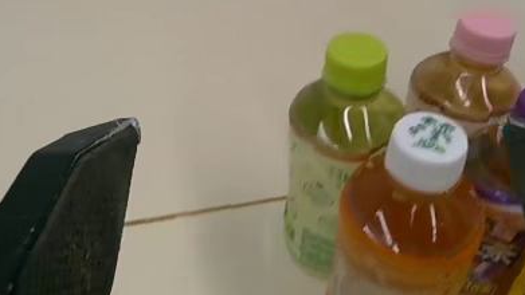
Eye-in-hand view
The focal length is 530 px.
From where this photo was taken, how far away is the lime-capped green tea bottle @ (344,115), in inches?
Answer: 10 inches or so.
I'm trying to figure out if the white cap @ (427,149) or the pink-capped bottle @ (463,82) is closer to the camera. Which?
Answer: the white cap
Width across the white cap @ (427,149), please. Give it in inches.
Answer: Approximately 1 inch.
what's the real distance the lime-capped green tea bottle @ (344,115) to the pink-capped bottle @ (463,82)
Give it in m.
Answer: Approximately 0.07 meters.
